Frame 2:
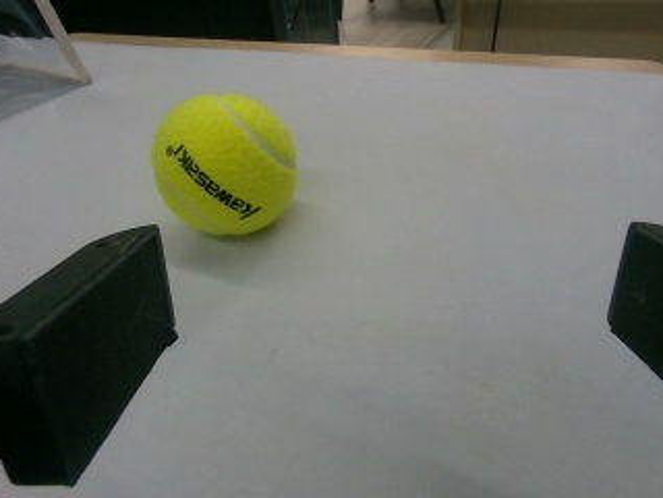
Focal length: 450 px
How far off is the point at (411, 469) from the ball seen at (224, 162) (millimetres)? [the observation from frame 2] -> 133
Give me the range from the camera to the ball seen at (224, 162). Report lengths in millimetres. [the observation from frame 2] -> 188
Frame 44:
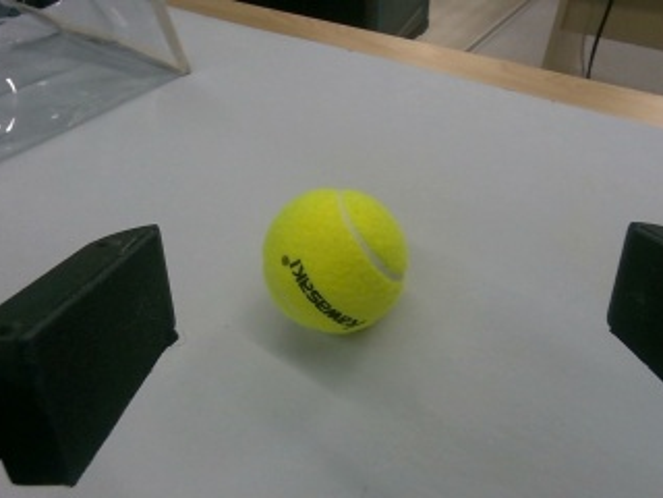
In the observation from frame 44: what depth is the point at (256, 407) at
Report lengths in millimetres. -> 199
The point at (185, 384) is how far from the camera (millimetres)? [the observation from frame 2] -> 164
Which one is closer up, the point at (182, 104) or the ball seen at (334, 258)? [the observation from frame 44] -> ball seen at (334, 258)
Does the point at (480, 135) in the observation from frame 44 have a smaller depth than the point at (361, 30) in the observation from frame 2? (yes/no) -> yes
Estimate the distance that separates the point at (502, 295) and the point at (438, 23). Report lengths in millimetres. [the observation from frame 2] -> 2554
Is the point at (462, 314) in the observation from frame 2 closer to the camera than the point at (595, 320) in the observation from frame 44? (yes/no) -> yes
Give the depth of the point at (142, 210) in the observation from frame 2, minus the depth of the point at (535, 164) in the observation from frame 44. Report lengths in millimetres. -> -47
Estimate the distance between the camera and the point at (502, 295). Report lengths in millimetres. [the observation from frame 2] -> 178
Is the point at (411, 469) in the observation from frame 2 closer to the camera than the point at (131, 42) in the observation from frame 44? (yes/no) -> yes
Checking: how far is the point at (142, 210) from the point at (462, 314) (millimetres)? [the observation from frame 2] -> 185
